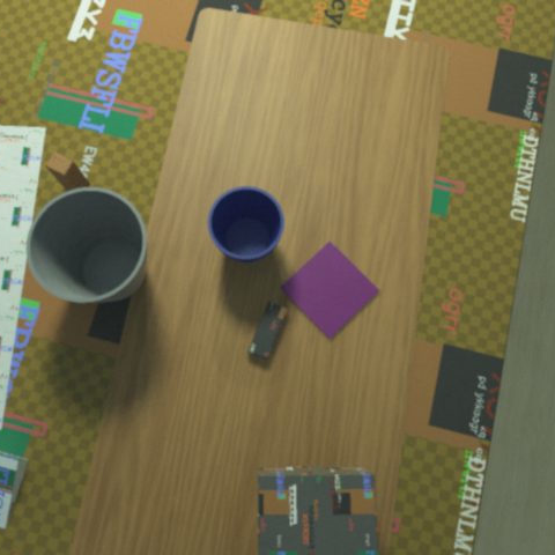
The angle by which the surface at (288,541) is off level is 0 deg.
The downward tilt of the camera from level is 77 deg.
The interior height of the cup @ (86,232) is 8.5 cm.
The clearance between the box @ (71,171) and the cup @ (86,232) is 3.9 cm.
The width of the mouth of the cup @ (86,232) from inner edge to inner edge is 9.1 cm.
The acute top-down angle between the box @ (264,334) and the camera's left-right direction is 68 deg.
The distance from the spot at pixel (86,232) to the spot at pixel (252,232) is 15.4 cm.
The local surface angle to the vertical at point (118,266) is 90 deg.
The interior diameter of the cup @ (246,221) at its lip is 6.1 cm.
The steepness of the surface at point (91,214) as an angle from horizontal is 78 deg.
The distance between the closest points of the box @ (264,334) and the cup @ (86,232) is 11.3 cm.
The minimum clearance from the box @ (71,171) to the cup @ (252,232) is 13.4 cm.
